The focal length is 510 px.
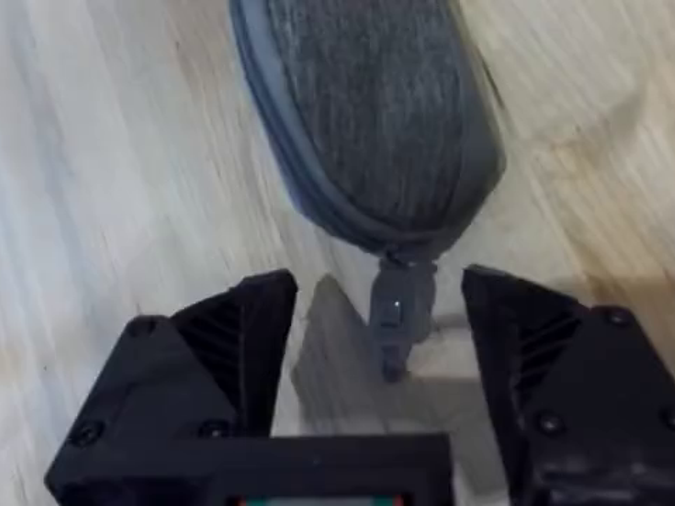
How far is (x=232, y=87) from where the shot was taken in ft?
0.85

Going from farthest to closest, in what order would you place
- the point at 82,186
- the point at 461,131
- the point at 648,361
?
the point at 82,186, the point at 461,131, the point at 648,361

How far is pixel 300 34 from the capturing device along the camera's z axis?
0.463 feet

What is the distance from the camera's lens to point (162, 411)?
0.12 m

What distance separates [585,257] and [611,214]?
0.02 m

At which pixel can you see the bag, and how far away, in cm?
[370,114], 15.4 cm

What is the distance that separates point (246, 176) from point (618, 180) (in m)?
0.16

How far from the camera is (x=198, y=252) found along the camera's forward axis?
0.873ft

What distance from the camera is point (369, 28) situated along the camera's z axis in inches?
6.13

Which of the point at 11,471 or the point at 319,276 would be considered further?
the point at 11,471

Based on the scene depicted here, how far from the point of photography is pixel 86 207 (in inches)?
11.86

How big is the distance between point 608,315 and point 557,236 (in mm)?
61

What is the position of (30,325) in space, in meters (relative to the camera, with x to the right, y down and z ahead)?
(-0.182, 0.043, 0.320)

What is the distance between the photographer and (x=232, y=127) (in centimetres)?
25.8

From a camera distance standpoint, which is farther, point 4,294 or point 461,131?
point 4,294

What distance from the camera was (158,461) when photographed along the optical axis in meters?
0.10

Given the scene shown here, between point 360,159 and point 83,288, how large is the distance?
0.708 ft

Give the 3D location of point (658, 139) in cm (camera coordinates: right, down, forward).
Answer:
(11.5, -4.1, 17.6)
